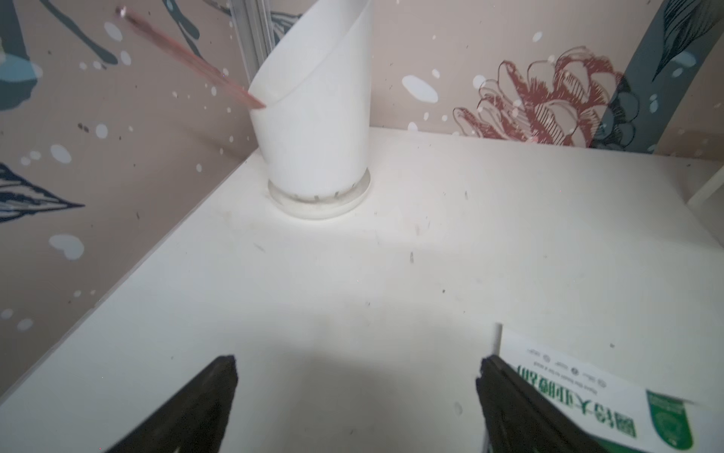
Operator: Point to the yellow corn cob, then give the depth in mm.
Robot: I can't find the yellow corn cob in this picture.
Operator: Compared with pixel <523, 287>, is pixel <635, 237> closer to the camera?
Robot: no
Operator: I'm trying to figure out if pixel <144, 434> or pixel <135, 213> is closer to the camera. Which? Tell me briefly.
Robot: Pixel <144, 434>, I think.
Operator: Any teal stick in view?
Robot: no
